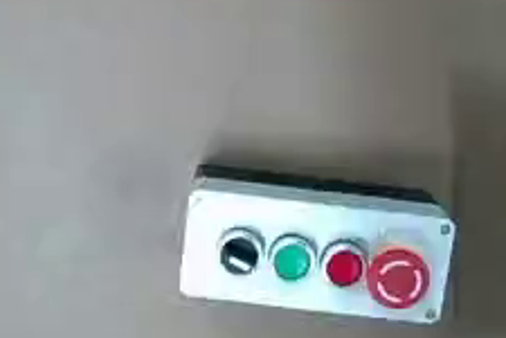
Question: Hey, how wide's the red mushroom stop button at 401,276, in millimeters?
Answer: 38 mm

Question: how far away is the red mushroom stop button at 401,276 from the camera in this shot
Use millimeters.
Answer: 540 mm

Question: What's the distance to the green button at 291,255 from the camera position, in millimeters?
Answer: 548 mm

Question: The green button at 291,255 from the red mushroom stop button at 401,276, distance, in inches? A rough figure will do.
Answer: 3 in

